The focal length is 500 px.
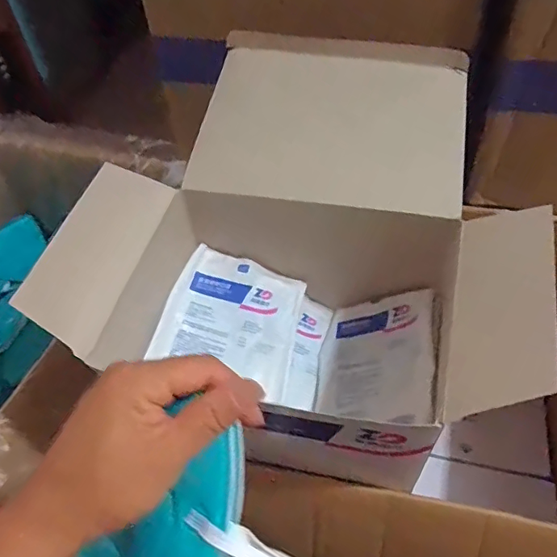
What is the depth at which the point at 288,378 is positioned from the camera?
0.500 meters

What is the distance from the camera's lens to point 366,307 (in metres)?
0.557

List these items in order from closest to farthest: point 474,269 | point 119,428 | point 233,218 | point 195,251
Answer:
point 119,428, point 474,269, point 233,218, point 195,251

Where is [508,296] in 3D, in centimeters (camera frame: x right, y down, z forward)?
(16.5, 1.3, 35.7)

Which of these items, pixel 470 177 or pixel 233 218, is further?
pixel 470 177

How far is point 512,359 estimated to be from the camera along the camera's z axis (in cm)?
32.7

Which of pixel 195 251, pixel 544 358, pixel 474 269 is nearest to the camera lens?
pixel 544 358

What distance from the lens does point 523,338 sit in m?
0.331

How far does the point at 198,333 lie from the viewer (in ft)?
1.644

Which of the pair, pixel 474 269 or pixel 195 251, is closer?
pixel 474 269

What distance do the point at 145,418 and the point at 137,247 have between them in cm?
24.5

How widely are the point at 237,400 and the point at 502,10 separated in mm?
530

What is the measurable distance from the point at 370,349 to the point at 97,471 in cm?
35.2

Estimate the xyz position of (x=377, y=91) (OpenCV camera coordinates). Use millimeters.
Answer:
(105, -198, 533)

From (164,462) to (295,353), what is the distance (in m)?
0.302

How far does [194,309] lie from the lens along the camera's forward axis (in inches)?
20.05

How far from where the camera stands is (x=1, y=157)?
92.6 cm

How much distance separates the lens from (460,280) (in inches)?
15.48

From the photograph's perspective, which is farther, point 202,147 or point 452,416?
point 202,147

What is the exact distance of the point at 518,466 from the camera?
79.8cm

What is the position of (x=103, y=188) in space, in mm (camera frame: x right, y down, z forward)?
(-156, -80, 452)

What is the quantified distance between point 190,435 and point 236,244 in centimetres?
31.0

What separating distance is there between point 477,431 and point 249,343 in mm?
521
